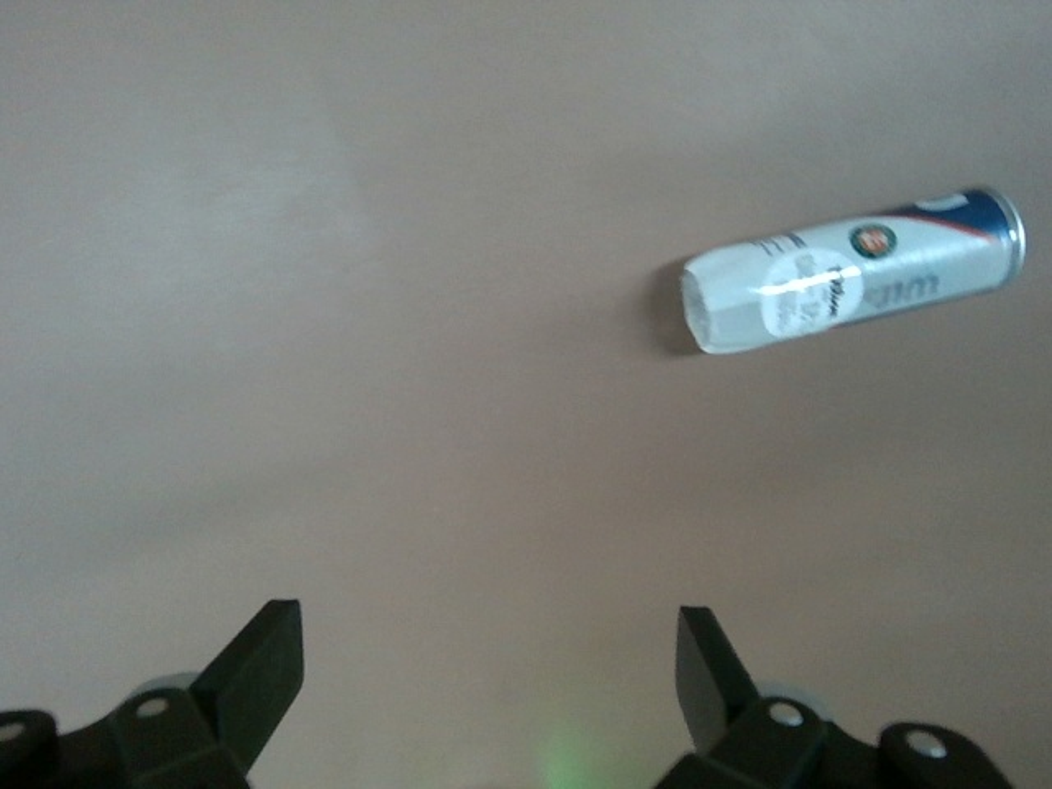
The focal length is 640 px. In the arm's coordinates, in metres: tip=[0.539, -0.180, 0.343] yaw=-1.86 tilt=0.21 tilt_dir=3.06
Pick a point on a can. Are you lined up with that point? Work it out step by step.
Can: pixel (798, 283)
Where the gripper would land: (498, 353)
Offset right in the picture ~ 0.203 m
Offset up in the picture ~ 0.058 m
Picture right, in the arm's axes = (cos(yaw), sin(yaw)) = (cos(-1.86), sin(-1.86)) = (-0.285, -0.958)
Picture up, in the arm's axes = (-sin(yaw), cos(yaw)) = (0.958, -0.285)
Move = offset right * picture right + offset up * picture up = 0.203 * (-0.285, -0.958) + 0.058 * (0.958, -0.285) = (-0.002, -0.211) m
New position = tip + move = (0.539, -0.180) + (-0.002, -0.211) = (0.537, -0.391) m
Length of the move = sqrt((-0.002)**2 + (-0.211)**2) = 0.211 m
Lined up (within 0.02 m)? 0.211 >= 0.02, so no
